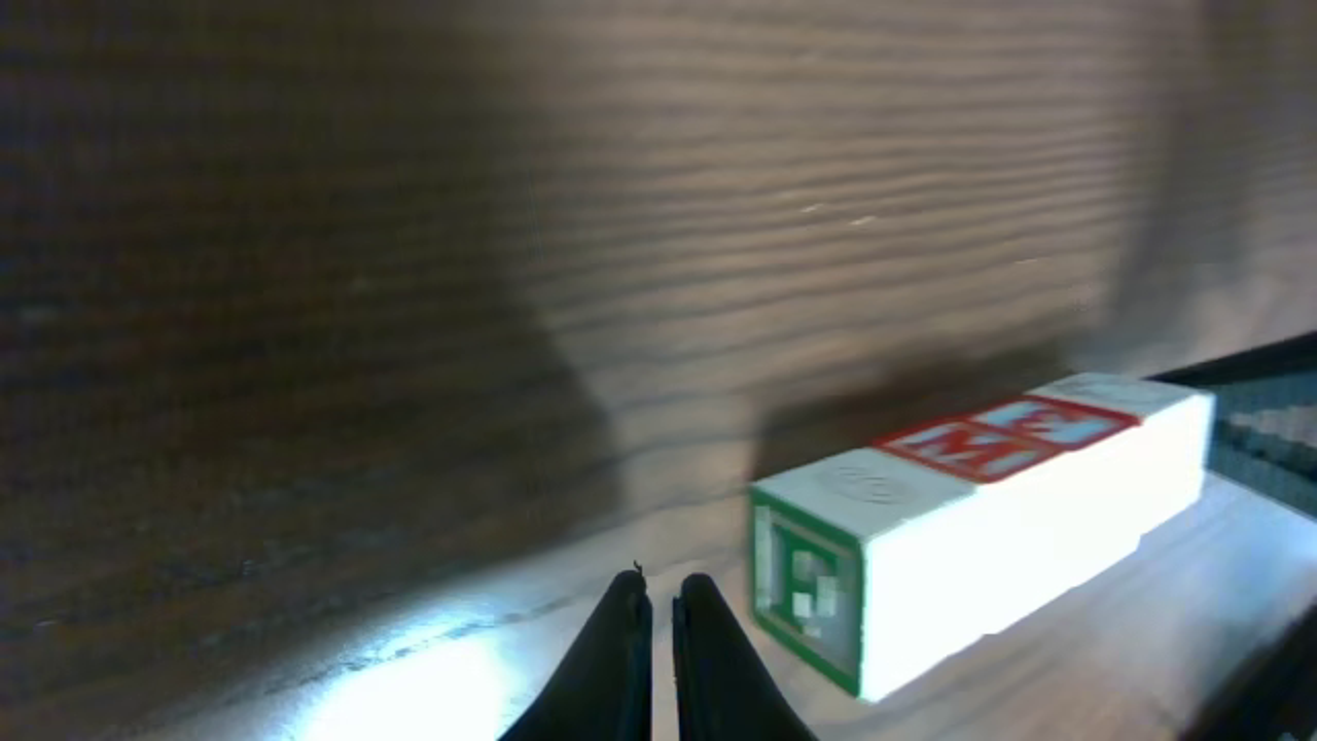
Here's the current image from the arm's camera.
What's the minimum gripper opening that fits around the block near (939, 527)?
4 cm
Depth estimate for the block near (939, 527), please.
11 cm
